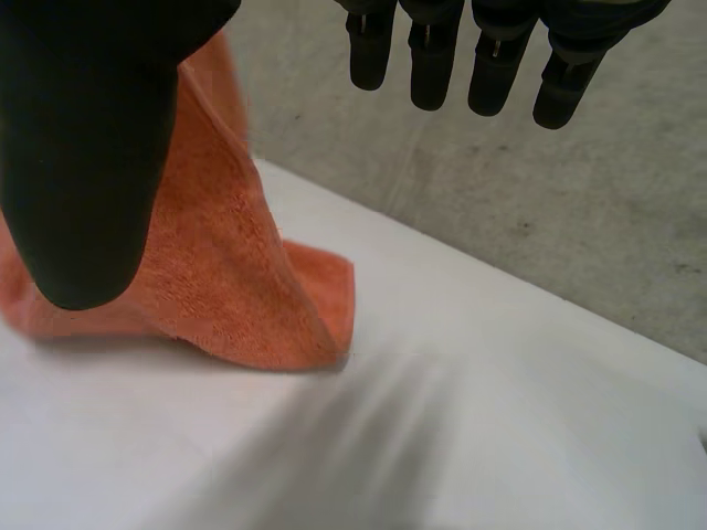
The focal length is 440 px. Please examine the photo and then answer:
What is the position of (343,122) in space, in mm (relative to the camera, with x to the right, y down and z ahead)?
(-11, -234, 730)

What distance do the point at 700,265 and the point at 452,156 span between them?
360 millimetres

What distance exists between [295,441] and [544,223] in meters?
0.521

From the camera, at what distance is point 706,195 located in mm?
543

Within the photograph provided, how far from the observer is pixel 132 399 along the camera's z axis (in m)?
0.242

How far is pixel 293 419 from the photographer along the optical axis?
0.866 feet

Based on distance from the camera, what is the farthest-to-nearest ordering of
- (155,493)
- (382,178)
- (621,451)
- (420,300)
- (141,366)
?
1. (382,178)
2. (420,300)
3. (621,451)
4. (141,366)
5. (155,493)

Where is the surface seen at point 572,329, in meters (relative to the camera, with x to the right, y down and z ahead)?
(0.279, 0.085, 0.542)

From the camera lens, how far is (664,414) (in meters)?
0.415

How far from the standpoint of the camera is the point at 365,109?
70.9cm

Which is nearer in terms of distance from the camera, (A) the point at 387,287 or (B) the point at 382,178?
(A) the point at 387,287

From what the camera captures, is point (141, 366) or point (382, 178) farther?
point (382, 178)

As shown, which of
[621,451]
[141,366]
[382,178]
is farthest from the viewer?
[382,178]

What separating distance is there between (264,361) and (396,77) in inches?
21.12

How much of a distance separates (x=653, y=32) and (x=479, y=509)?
0.587m

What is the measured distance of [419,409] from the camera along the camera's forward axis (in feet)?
1.012

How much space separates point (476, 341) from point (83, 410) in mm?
330

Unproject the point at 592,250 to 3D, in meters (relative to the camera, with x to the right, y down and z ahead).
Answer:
(0.345, -0.016, 0.614)

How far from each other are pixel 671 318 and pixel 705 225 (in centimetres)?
13.1

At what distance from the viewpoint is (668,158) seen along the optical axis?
0.550 m

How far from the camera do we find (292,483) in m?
0.225

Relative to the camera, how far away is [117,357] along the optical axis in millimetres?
265

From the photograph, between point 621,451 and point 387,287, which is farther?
point 387,287
